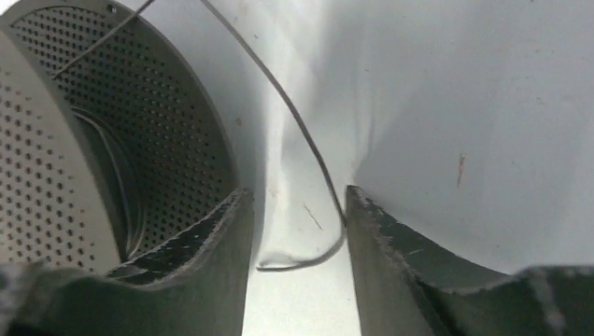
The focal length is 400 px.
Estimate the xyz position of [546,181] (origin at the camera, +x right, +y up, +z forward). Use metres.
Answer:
(0.068, -0.004, 0.108)

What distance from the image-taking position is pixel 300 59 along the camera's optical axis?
159 millimetres

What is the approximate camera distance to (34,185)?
126 mm

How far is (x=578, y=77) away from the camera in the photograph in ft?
0.32

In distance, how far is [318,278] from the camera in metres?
0.18

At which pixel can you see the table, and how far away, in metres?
(510,62), 0.108 metres

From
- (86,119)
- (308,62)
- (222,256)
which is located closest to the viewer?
(222,256)

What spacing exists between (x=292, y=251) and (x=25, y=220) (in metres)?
0.10

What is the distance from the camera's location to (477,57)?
11.3 cm

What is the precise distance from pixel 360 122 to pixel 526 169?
0.06 metres

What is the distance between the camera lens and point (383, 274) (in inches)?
3.18

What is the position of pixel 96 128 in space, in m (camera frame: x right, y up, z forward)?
(-0.091, 0.018, 0.182)

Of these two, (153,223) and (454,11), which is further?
(153,223)

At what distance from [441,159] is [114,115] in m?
0.14

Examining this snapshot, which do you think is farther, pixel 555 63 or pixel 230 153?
pixel 230 153

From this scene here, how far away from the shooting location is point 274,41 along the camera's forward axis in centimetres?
16.6

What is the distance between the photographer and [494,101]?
0.370 ft

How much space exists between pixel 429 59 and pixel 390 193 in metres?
0.05
